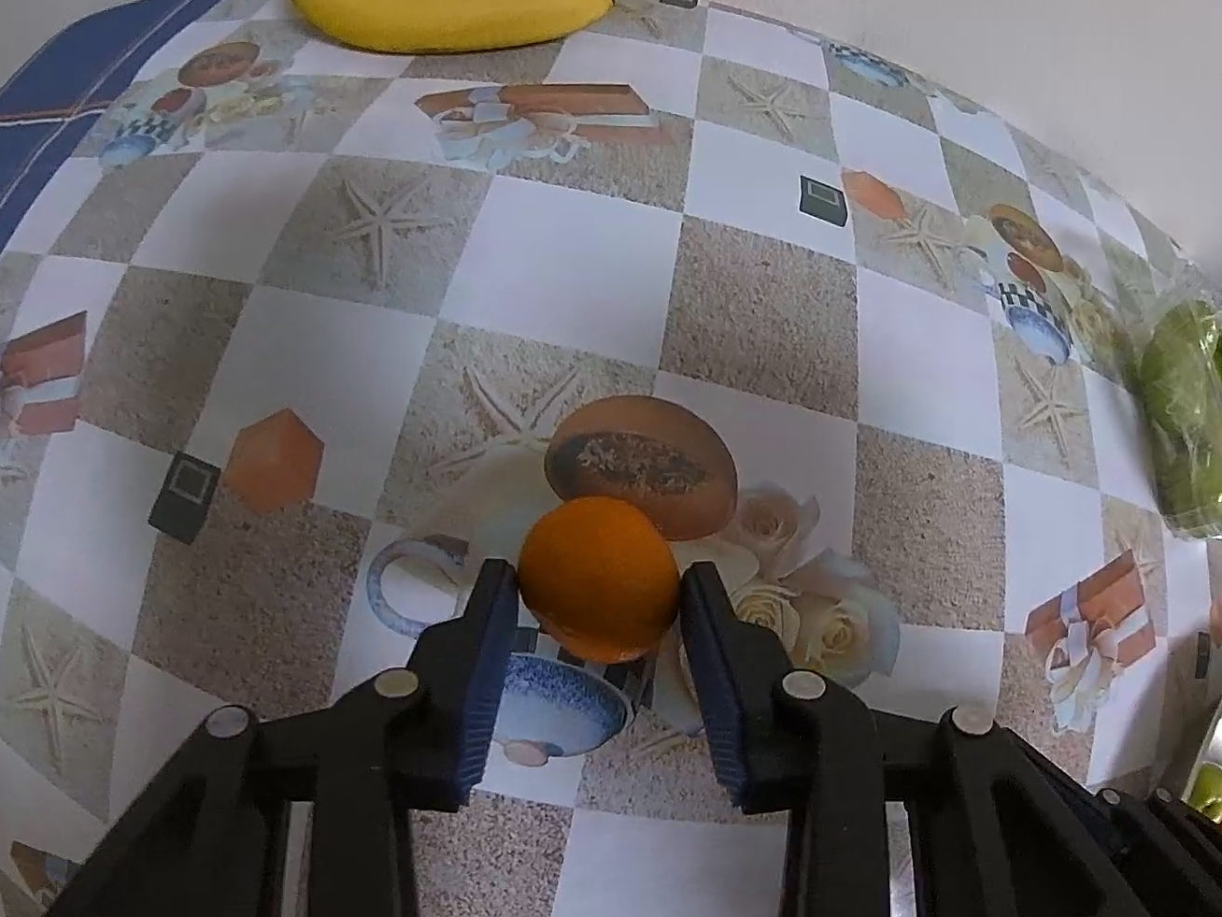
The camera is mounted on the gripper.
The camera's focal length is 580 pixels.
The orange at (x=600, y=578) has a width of 3.1 cm.
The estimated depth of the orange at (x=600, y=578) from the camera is 10.9 cm.
